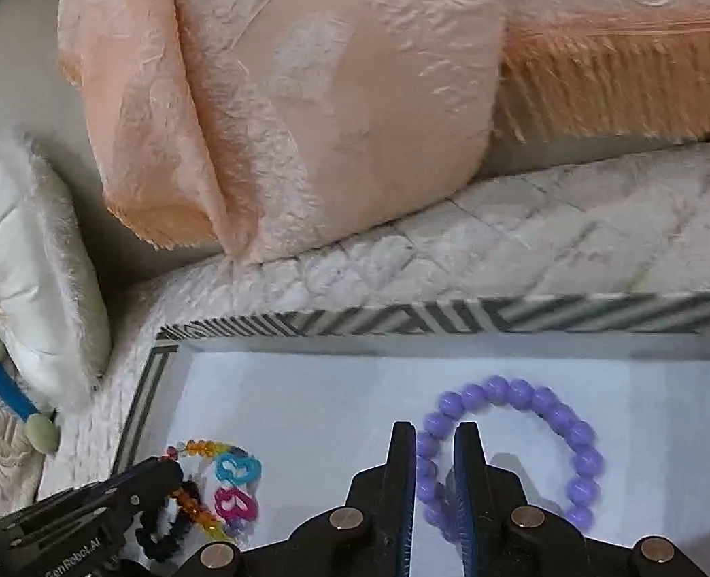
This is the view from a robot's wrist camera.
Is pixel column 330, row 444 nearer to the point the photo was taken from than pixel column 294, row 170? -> Yes
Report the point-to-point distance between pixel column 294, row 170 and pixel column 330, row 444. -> 6.1 inches
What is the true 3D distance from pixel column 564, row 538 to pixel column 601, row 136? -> 6.3 inches
